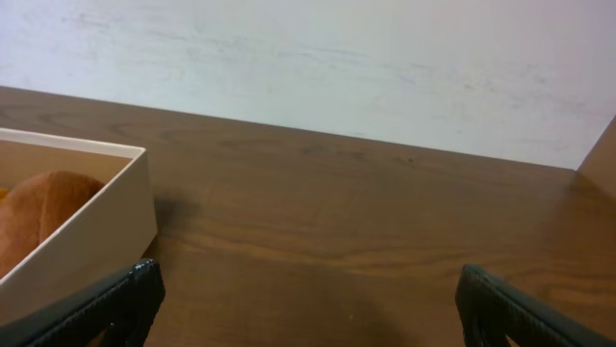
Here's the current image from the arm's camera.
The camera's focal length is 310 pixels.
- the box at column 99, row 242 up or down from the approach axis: down
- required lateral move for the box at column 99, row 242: left
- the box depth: 22.4 centimeters
